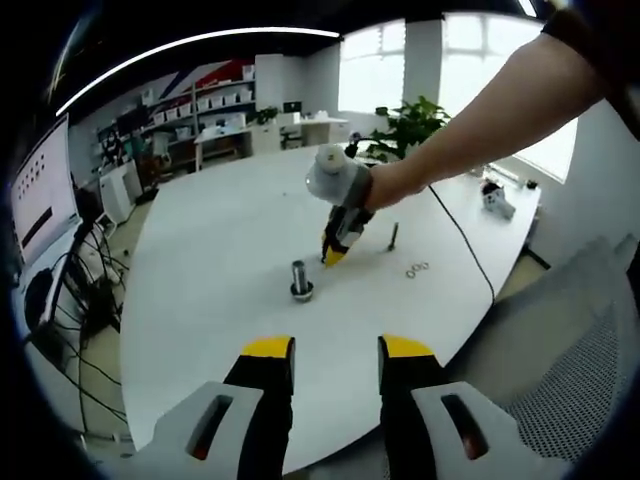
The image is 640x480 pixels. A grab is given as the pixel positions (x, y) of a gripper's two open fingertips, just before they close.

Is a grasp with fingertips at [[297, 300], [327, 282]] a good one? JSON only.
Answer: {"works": false, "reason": "misses"}

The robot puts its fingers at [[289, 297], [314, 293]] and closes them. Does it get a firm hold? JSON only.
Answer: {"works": false, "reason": "misses"}

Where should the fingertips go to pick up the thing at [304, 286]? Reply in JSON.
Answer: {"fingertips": [[288, 282], [311, 279]]}

